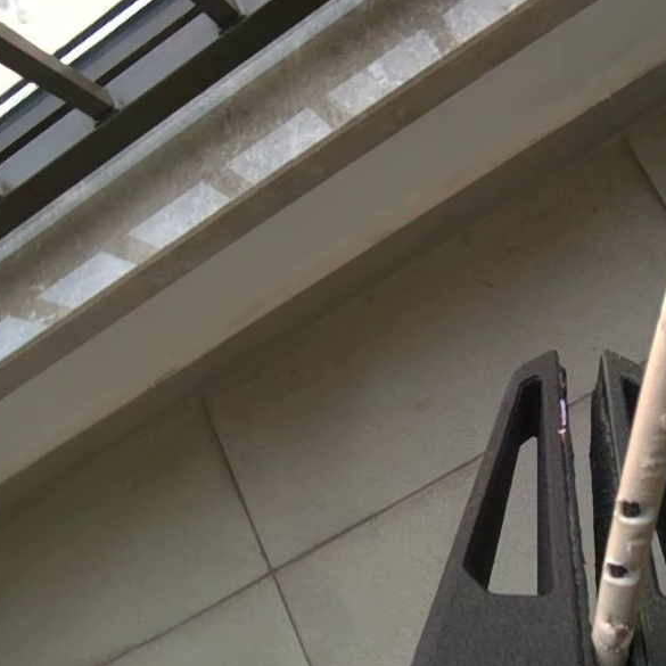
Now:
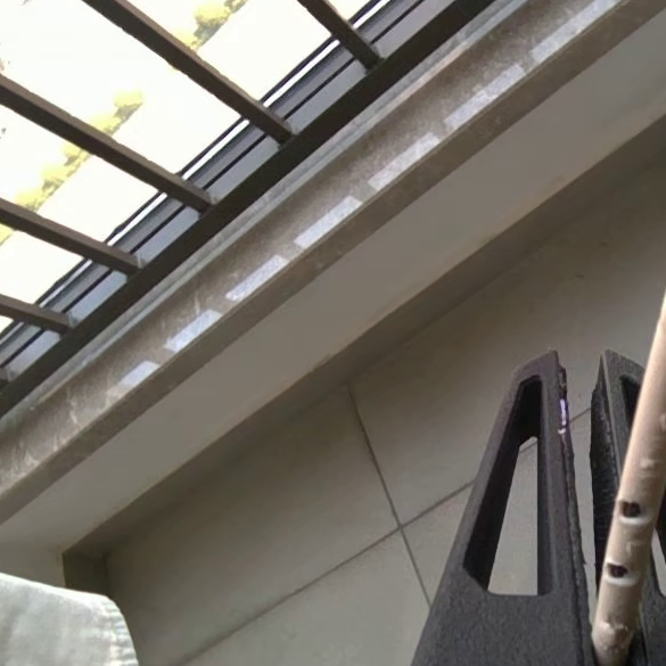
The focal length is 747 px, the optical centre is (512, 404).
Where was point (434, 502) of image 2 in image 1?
[313, 544]
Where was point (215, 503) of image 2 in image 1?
[34, 532]
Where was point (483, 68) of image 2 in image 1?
[382, 40]
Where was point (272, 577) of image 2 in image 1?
[113, 625]
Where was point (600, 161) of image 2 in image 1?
[519, 153]
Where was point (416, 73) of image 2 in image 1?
[290, 36]
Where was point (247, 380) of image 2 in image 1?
[67, 403]
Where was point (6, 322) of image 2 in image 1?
out of view
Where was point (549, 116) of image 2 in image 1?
[465, 105]
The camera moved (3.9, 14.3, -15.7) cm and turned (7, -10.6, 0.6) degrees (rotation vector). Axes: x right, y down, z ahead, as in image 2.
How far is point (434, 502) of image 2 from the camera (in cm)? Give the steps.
Match in image 1: (313, 544)
Lens distortion: small
With the camera's turn undone = (313, 544) rotated by (-7, 10.6, -0.6) degrees = (454, 637)
Parallax in y = 637 - 502 = 135 px
Pixels from centre = 637 - 404 = 233 px
Depth = (focal length * move down - pixels from centre * move ahead) / parallax = (747 * 14.3 - 233 * (-15.7)) / 135 = (10682.1 - (-3658.1)) / 135 = 14340.2 / 135 = 106.2 cm
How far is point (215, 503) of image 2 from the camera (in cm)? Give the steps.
Match in image 1: (34, 532)
Lens distortion: small
With the camera's turn undone = (34, 532) rotated by (-7, 10.6, -0.6) degrees = (202, 616)
Parallax in y = 616 - 503 = 113 px
Pixels from centre = 616 - 404 = 212 px
Depth = (focal length * move down - pixels from centre * move ahead) / parallax = (747 * 14.3 - 212 * (-15.7)) / 113 = (10682.1 - (-3328.4)) / 113 = 14010.5 / 113 = 124.0 cm
